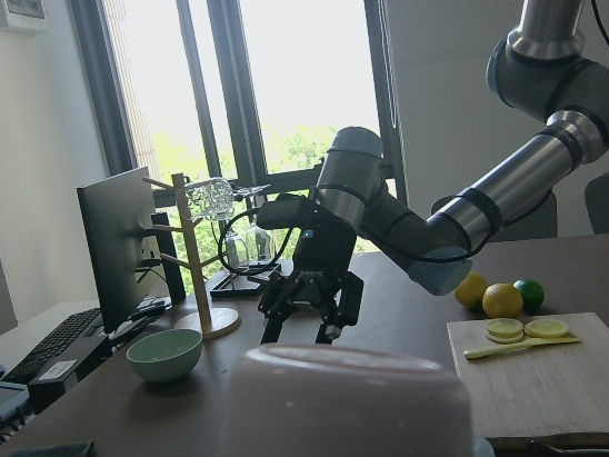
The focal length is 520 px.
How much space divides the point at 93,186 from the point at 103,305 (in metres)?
0.253

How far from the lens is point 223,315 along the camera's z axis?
3.780 feet

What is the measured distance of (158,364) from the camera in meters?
0.854

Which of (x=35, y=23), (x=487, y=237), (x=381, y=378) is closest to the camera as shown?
(x=381, y=378)

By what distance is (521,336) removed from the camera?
2.735 ft

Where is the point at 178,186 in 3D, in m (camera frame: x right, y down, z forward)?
(-0.258, -0.086, 1.047)

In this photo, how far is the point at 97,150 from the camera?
3.145 meters

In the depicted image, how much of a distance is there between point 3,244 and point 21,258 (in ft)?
0.412

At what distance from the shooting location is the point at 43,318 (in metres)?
1.703

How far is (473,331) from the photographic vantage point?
88.6 centimetres

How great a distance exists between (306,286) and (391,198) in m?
0.188

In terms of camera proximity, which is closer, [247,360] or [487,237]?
[247,360]

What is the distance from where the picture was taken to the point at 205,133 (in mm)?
1558

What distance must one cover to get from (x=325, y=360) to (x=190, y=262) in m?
1.026

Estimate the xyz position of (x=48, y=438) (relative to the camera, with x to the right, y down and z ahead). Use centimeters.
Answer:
(-38.8, 31.9, 77.0)

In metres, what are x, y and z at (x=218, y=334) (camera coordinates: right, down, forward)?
(-0.179, 0.219, 1.068)

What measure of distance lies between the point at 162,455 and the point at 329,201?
15.95 inches

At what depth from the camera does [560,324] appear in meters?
0.847

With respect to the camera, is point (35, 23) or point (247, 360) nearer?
point (247, 360)

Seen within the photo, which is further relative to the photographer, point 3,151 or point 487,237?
point 3,151

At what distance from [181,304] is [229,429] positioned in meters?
1.258

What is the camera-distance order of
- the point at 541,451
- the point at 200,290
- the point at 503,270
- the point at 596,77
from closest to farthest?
the point at 541,451
the point at 596,77
the point at 200,290
the point at 503,270

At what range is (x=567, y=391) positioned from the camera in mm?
682
